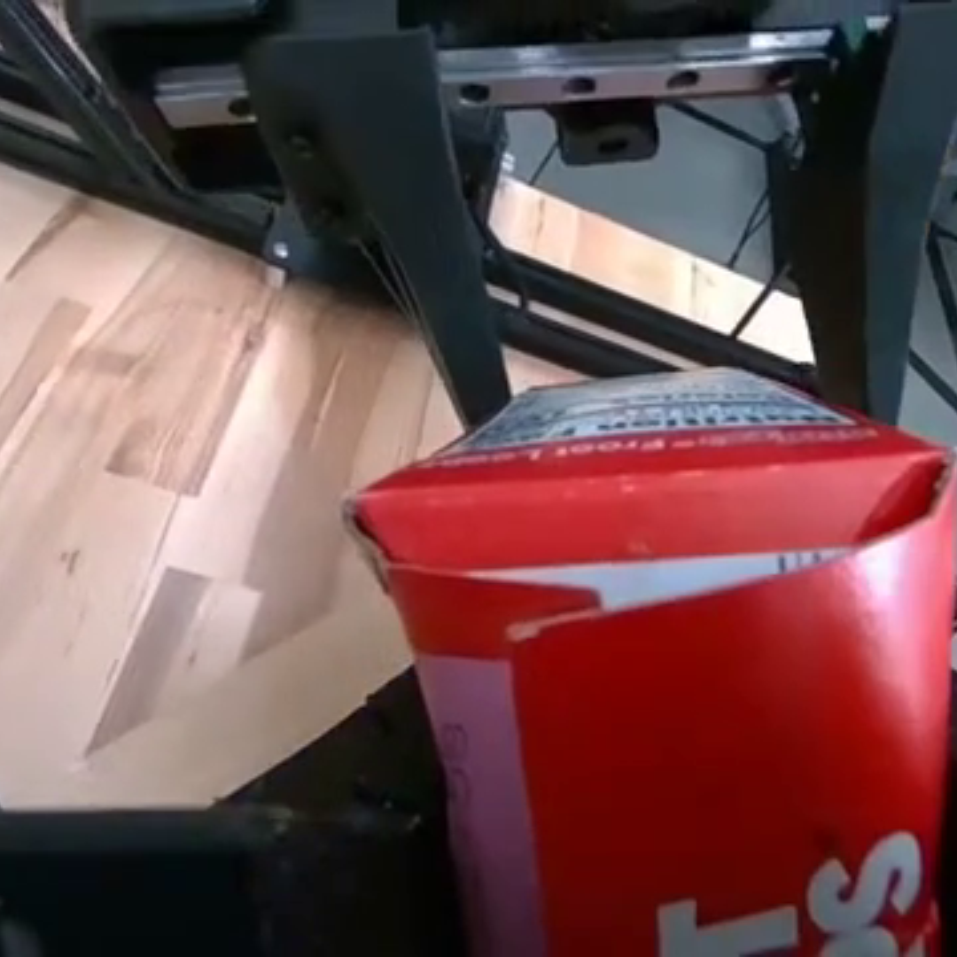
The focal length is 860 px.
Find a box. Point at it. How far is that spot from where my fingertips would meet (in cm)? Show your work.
Where the fingertips would meet: at (671, 628), depth: about 10.9 cm
Box: at (665, 554), depth: about 6.0 cm
Ahead = object depth - fingertip depth = 6.0 - 10.9 = -4.9 cm
Right of the fingertips: about -0.5 cm
Down from the fingertips: about -1.3 cm
Distance = sqrt(ahead^2 + right^2 + down^2) = sqrt((-4.9)^2 + (-0.5)^2 + (-1.3)^2) = 5.1 cm
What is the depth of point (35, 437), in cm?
40.4
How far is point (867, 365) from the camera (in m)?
0.153
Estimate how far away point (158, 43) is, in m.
0.134
